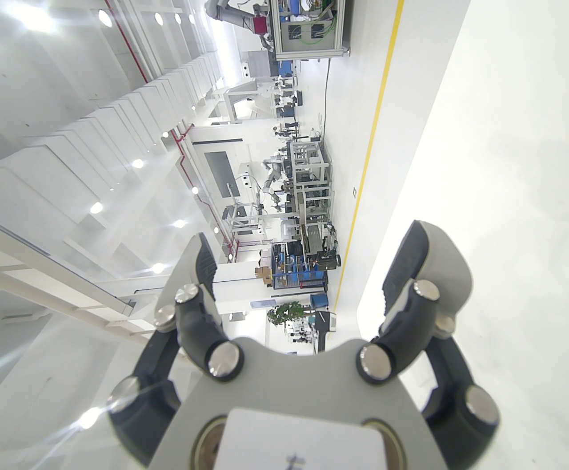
Does the point at 158,170 sit beyond the 30 ft mark from the camera?
=> No
How far does the point at 534,315 sit from the point at 376,280?
=> 1.3 ft
Which one is more distant from the lens: the point at 376,280 or the point at 343,169?
=> The point at 343,169
What's the depth of the point at 526,153 in this frame?
=> 0.6 ft
I'd like the distance from the camera to the point at 179,213.
=> 18.1 ft
Let me know the depth of the point at 534,315.
=> 0.6 ft
